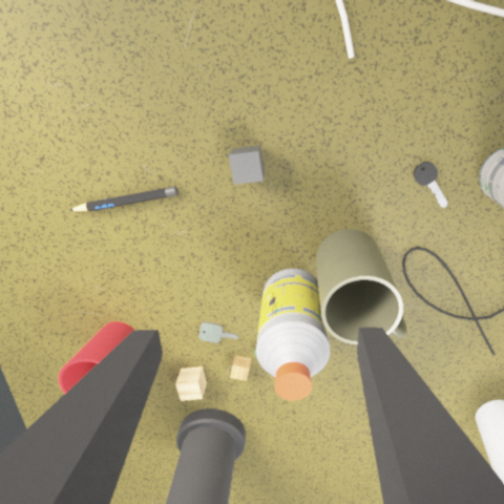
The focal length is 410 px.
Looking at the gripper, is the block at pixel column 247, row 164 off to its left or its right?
Left

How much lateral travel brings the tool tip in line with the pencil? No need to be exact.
154 millimetres left

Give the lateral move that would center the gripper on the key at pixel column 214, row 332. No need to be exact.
84 millimetres left

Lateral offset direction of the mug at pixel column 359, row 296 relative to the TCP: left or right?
Right

